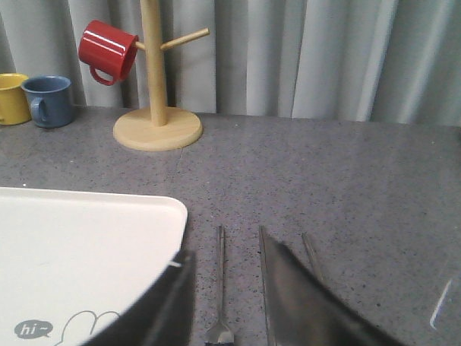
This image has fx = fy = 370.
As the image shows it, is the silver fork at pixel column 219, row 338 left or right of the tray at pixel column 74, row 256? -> right
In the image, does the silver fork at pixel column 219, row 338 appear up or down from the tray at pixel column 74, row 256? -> down
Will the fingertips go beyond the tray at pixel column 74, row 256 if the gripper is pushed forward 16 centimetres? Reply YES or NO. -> NO
